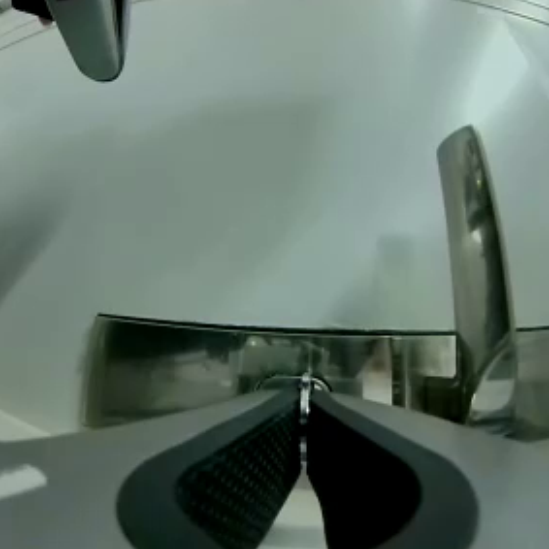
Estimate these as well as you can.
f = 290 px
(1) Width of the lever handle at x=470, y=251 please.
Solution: Around 21 millimeters
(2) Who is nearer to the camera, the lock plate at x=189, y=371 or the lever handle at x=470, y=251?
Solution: The lever handle
